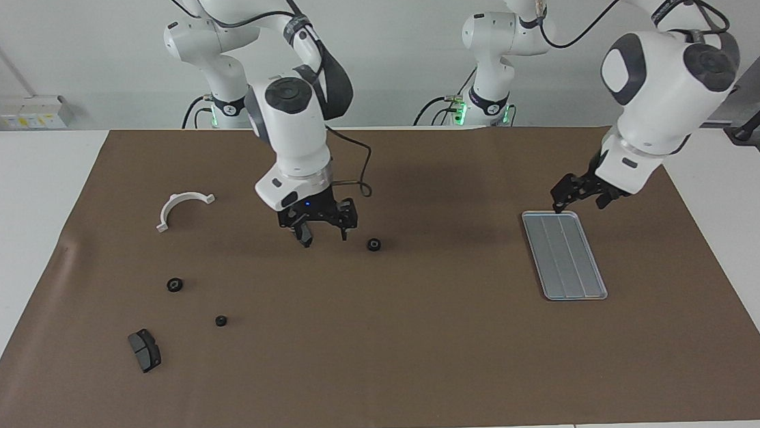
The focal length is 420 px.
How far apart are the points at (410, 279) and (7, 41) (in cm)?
184.0
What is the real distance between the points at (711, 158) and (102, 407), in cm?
163.2
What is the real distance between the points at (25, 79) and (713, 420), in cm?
250.4
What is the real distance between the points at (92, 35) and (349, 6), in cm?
100.5
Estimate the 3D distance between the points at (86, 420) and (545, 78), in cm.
201.3
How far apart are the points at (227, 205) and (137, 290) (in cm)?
28.3
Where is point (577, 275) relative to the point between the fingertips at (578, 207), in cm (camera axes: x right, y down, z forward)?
7.8, 15.7, 15.8
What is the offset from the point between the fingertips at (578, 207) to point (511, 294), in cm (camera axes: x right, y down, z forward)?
-8.2, 19.5, 13.2
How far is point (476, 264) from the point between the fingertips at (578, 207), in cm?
26.5
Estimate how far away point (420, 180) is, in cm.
113.5
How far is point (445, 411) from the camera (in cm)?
79.7
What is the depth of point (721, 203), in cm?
111.1
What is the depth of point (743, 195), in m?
1.132
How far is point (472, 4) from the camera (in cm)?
161.1
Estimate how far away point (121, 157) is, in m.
1.159
